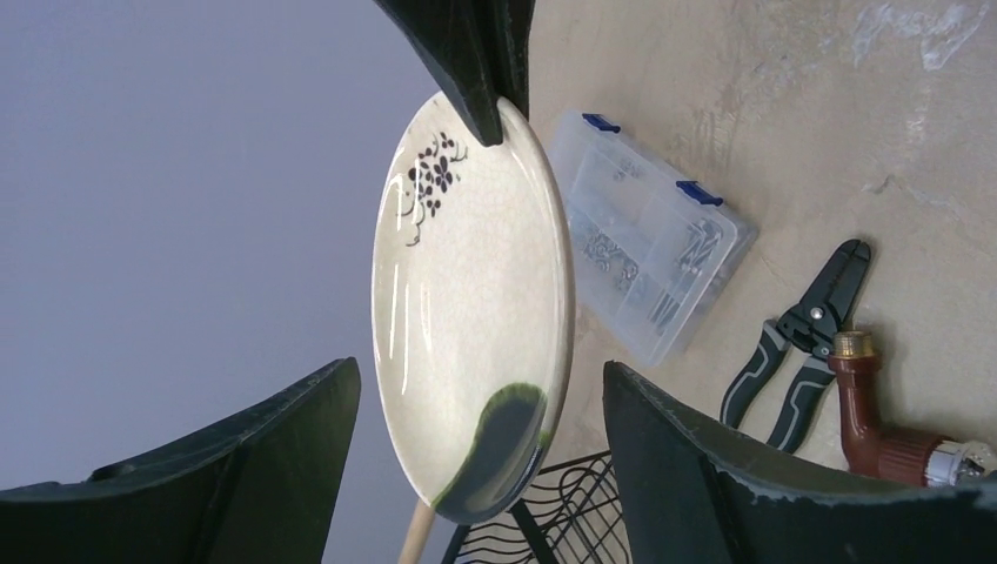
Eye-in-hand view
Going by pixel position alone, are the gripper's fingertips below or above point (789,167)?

below

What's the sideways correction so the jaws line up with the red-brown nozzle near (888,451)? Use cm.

21.5 centimeters right

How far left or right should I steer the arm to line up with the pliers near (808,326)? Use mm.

201 millimeters right

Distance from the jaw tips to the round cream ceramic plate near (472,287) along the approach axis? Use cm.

4.8 centimeters

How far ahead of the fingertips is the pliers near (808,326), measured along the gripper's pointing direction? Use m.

0.114 meters

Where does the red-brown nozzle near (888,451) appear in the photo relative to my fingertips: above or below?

below

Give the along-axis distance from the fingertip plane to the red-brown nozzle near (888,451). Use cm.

3.3 centimeters

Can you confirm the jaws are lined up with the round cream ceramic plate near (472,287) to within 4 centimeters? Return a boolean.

true

